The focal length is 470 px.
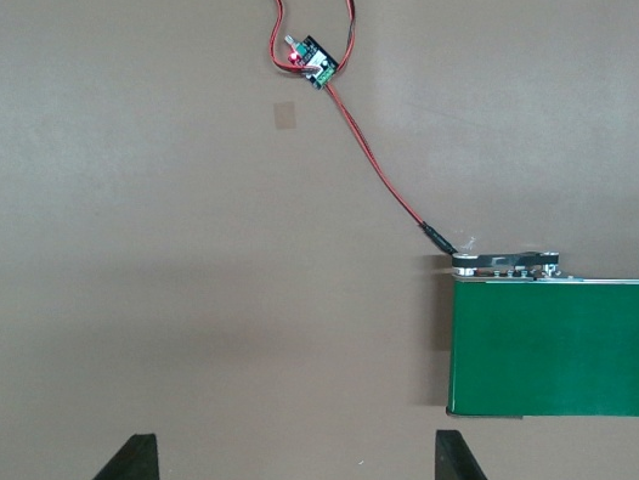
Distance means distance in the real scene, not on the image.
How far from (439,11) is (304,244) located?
299mm

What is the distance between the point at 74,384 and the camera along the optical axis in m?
0.592

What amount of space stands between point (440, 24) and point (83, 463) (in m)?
0.695

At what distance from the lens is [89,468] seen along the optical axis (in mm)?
604

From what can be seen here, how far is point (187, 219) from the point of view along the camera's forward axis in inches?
22.17

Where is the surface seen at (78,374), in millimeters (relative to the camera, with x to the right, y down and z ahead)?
(-305, 171, 591)

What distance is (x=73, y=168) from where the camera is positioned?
563 millimetres

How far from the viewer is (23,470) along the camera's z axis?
60.8cm

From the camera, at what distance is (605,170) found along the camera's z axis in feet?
1.752

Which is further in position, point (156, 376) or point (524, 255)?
point (156, 376)

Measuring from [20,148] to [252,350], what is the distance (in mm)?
363

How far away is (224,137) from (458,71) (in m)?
0.275

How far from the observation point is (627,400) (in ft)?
1.600

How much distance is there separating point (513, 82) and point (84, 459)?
0.704 m

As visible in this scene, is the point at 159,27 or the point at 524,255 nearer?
the point at 524,255

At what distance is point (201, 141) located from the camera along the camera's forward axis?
21.78 inches

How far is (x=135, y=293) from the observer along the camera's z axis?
0.575m

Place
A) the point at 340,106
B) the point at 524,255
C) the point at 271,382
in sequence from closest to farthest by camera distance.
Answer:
the point at 524,255, the point at 340,106, the point at 271,382

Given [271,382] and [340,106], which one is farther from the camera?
[271,382]

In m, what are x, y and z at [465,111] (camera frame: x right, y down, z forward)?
(0.165, -0.145, 0.535)

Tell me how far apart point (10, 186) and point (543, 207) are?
630mm

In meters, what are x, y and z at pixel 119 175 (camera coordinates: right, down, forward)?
(-0.235, -0.075, 0.562)

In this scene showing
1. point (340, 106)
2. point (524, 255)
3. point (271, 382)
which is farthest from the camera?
point (271, 382)
